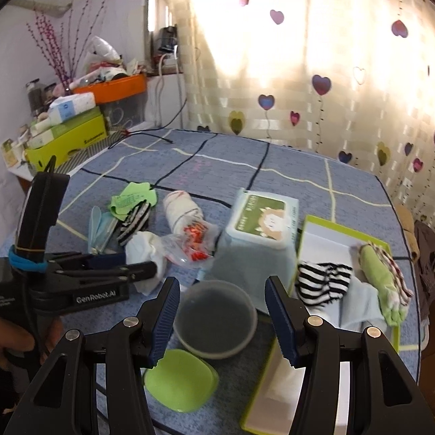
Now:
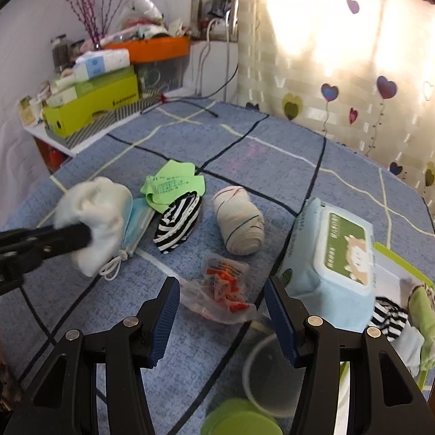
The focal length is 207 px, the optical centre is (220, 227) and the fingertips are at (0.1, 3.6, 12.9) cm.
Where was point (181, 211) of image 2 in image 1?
[135, 215]
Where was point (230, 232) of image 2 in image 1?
[174, 222]
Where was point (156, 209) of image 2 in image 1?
[119, 218]
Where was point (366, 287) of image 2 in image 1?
[280, 242]
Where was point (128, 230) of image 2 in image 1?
[97, 233]
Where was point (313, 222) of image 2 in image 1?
[235, 205]
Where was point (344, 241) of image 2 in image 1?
[259, 212]
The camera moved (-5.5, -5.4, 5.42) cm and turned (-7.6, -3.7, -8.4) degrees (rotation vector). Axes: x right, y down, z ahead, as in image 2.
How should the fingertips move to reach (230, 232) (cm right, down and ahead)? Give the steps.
In image 1: (174, 222)
Lens distortion: small
Corrected for the turn = (174, 222) rotated by (7.6, 3.7, 8.4) degrees = (191, 189)
Disparity in y = 189 - 232 = -43 px
Pixels from centre = 189 - 227 = -38 px
Depth = (focal length × move down - pixels from centre × move ahead) / disparity = (207 × (-5.4) - (-38) × 5.42) / (-43) = (-1117.8 - (-205.96)) / (-43) = -911.84 / (-43) = 21.2 cm
Right of the camera = (x - centre x) × depth / focal length = (230 - 220) × 21.2 / 207 = 1.0 cm
Down from the camera = (y - centre y) × depth / focal length = (232 - 227) × 21.2 / 207 = 0.5 cm
From the fingertips = (right, down, depth) - fingertips = (1.0, 0.5, 21.2) - (0.1, 3.6, 12.9) = (0.9, -3.1, 8.3) cm
Is that point where the fingertips would close? no
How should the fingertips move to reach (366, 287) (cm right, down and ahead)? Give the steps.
In image 1: (280, 242)
Lens distortion: too large to triangulate
Estimated depth ≈ 14.0 cm
Right of the camera ≈ 12.5 cm
Down from the camera ≈ 5.2 cm
From the fingertips = (right, down, depth) - fingertips = (12.5, 5.2, 14.0) - (0.1, 3.6, 12.9) = (12.4, 1.6, 1.1) cm
Is that point where the fingertips would close? no
